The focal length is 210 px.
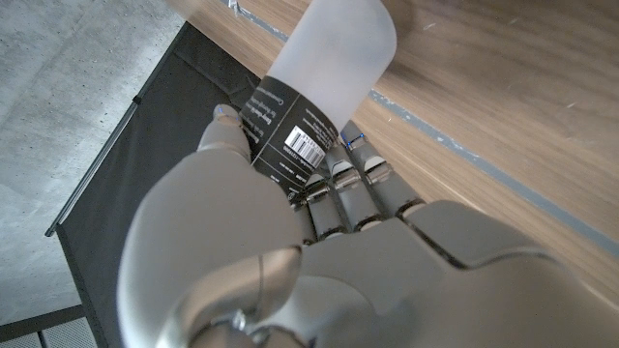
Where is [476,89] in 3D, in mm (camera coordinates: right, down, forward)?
(116, -56, 146)

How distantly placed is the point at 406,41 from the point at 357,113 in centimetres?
16.5

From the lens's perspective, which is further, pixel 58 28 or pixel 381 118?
pixel 58 28

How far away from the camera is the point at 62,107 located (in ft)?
2.437

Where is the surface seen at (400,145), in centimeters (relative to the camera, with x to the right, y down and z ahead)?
(13.3, -4.4, 29.9)

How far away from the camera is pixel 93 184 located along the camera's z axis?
82.6cm

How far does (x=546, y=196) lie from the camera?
0.175 meters

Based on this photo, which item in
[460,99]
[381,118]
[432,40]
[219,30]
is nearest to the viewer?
[432,40]

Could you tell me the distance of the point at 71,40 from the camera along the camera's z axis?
2.204 feet

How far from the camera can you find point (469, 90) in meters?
0.150

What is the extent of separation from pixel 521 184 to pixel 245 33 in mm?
449

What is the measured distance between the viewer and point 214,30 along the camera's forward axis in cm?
56.7

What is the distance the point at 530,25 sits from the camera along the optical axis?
100mm

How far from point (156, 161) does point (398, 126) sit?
0.777 m

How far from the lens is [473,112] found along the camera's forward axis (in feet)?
0.535

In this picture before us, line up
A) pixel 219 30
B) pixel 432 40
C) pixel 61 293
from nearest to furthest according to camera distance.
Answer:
1. pixel 432 40
2. pixel 219 30
3. pixel 61 293

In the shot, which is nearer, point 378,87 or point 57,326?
point 378,87

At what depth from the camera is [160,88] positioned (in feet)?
2.675

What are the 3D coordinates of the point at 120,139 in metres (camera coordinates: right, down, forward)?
(-0.711, -0.142, 0.830)

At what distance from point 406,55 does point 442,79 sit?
0.032m

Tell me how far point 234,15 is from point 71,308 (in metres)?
1.788

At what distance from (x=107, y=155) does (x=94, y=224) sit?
246 mm

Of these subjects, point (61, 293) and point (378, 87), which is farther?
point (61, 293)
